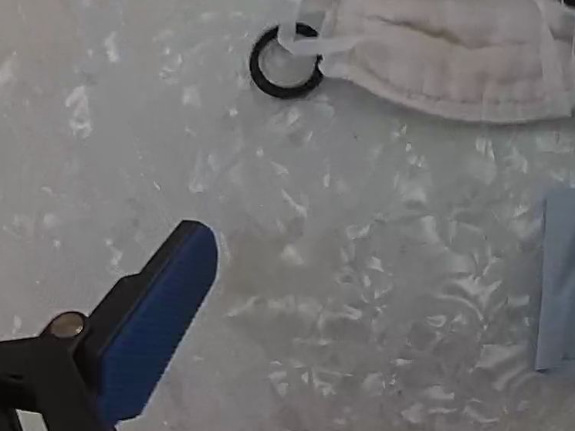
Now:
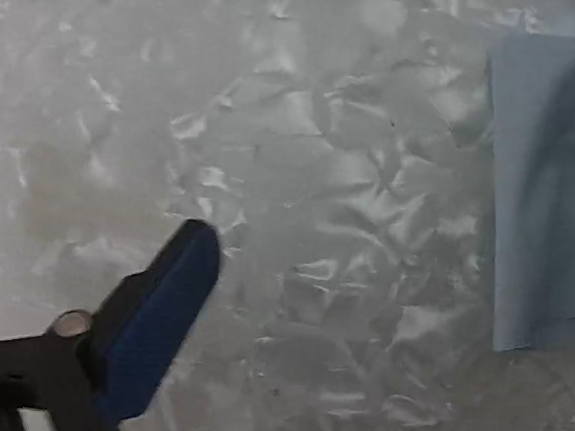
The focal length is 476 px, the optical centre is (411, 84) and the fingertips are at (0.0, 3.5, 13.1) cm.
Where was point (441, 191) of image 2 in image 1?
[511, 279]
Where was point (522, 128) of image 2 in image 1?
[561, 244]
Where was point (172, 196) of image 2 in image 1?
[344, 272]
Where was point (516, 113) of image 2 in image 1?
[558, 235]
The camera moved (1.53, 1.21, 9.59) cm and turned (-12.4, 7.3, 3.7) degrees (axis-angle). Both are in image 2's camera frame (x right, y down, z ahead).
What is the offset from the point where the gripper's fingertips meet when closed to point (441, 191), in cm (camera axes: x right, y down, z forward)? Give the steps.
Match in image 1: (511, 279)
Lens distortion: too large to triangulate
Depth ≈ 13.2 cm
Right of the camera = (x − centre x) × depth / focal length = (441 − 411) × 13.2 / 476 = 0.8 cm
Down from the camera = (y − centre y) × depth / focal length = (191 − 84) × 13.2 / 476 = 3.0 cm
From the fingertips = (right, down, depth) − fingertips = (0.8, 3.0, 13.2) − (0.0, 3.5, 13.1) = (0.8, -0.5, 0.1) cm
Between the fingers? yes
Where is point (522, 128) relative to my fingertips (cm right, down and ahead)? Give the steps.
Match in image 1: (561, 244)
Lens distortion: too large to triangulate
Depth ≈ 13.2 cm
Right of the camera = (x − centre x) × depth / focal length = (522 − 411) × 13.2 / 476 = 3.1 cm
Down from the camera = (y − centre y) × depth / focal length = (128 − 84) × 13.2 / 476 = 1.2 cm
From the fingertips = (right, down, depth) − fingertips = (3.1, 1.2, 13.2) − (0.0, 3.5, 13.1) = (3.1, -2.3, 0.1) cm
Between the fingers? no
